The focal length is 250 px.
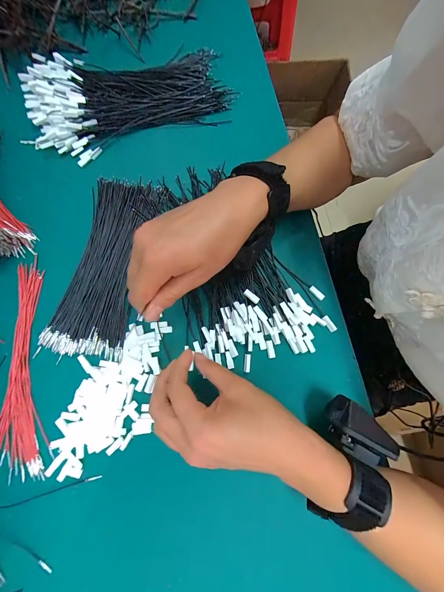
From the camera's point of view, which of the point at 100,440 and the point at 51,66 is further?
the point at 51,66

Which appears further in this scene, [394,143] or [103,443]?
[103,443]

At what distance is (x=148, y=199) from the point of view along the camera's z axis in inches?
12.76

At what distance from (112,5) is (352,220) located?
60.6cm

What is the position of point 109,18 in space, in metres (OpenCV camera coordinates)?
(-0.175, -0.431, 0.385)

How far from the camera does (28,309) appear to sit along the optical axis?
0.29 meters

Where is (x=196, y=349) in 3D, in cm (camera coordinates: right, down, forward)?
(-2.9, 6.1, 27.9)

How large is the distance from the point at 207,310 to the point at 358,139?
24.4 cm

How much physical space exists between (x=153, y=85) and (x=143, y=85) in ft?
0.05

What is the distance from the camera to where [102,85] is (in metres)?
0.34

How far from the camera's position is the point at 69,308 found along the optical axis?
290 mm

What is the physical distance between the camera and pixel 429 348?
23.9cm

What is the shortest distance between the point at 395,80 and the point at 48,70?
41.3cm

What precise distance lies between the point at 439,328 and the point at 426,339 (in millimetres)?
19

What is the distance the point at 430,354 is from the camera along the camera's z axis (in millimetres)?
241

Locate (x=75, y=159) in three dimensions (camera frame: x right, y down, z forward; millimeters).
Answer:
(-202, -188, 341)

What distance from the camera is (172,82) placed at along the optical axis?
0.36 m

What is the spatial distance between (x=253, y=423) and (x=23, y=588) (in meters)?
0.28

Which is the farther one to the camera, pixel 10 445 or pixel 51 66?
pixel 51 66

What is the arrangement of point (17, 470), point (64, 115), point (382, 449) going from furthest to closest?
point (64, 115) → point (17, 470) → point (382, 449)

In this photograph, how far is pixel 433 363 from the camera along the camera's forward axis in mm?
240

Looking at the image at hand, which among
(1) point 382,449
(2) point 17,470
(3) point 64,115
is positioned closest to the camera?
(1) point 382,449

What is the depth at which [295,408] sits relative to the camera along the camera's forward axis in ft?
0.90
